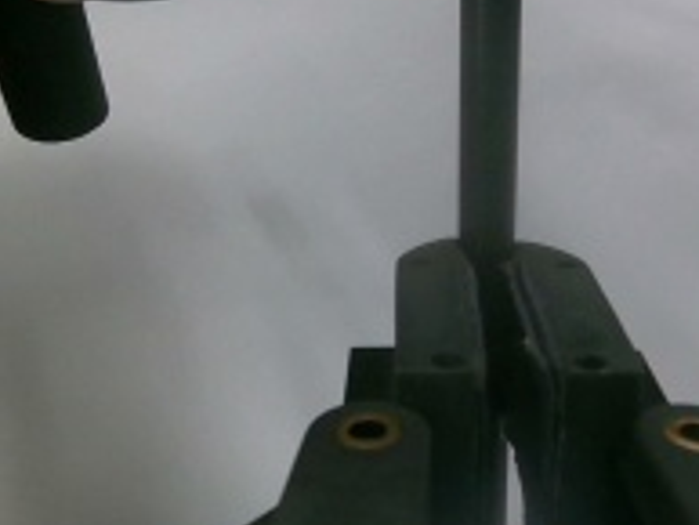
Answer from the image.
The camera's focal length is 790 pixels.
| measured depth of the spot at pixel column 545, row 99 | 308 mm |
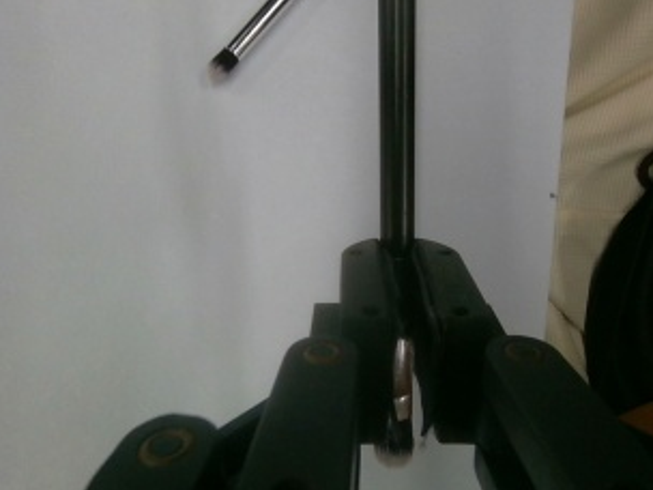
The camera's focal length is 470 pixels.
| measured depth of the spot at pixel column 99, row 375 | 175 mm |
